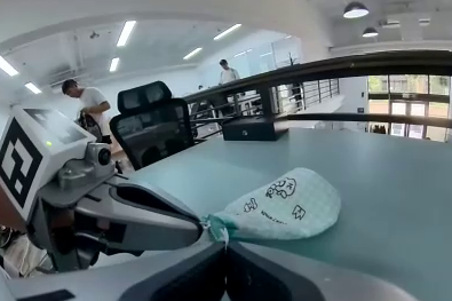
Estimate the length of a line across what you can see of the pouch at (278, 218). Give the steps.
Actual span ~ 8.9 cm
Edge pixels: (261, 186), (289, 239)
Span in pixels = sqrt((289 - 261)**2 + (239 - 186)**2) = 60 px
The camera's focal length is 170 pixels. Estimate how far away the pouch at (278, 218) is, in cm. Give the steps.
Depth = focal length * actual span / span in pixels = 170 * 8.9 / 60 = 25.2 cm
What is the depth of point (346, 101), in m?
5.37
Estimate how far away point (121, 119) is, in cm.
99.9
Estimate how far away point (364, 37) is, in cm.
397.1
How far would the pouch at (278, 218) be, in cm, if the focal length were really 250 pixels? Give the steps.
Depth = focal length * actual span / span in pixels = 250 * 8.9 / 60 = 37.1 cm
